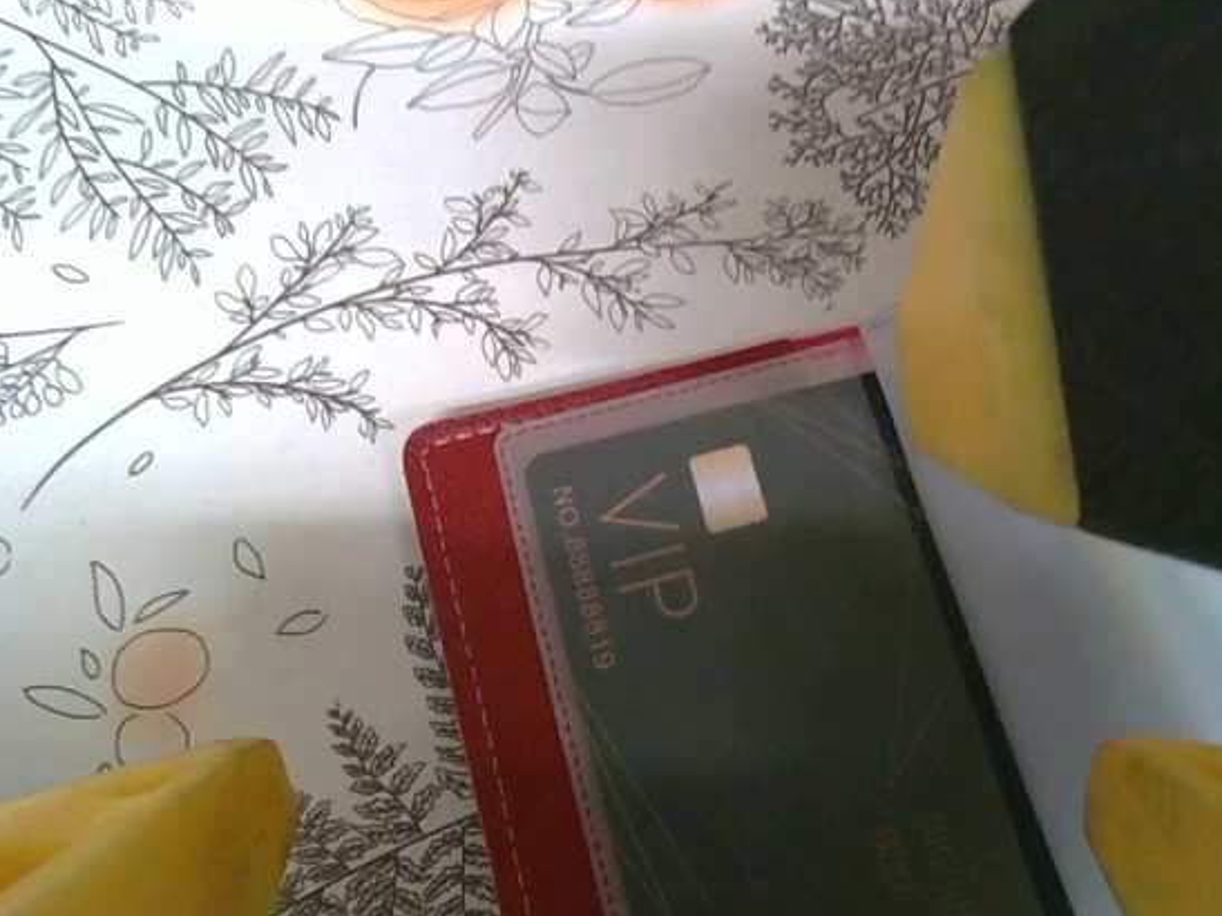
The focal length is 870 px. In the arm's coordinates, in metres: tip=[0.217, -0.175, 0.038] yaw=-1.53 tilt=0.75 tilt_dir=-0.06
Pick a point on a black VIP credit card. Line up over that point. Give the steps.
Black VIP credit card: pixel (809, 700)
Where the gripper would land: (704, 762)
Error right in the image ≈ 0.015 m
Error up in the image ≈ 0.008 m
Image right, in the arm's axes = (cos(yaw), sin(yaw)) = (cos(-1.53), sin(-1.53)) = (0.041, -0.999)
Image up, in the arm's axes = (-sin(yaw), cos(yaw)) = (0.999, 0.041)
Move = error right × image right + error up × image up = 0.015 × (0.041, -0.999) + 0.008 × (0.999, 0.041) = (0.009, -0.015) m
Target = tip + move = (0.217, -0.175) + (0.009, -0.015) = (0.226, -0.190) m
Length of the move = √(0.009² + (-0.015)²) = 0.017 m
Lined up to begin with (within 0.02 m)? 0.017 < 0.02, so yes
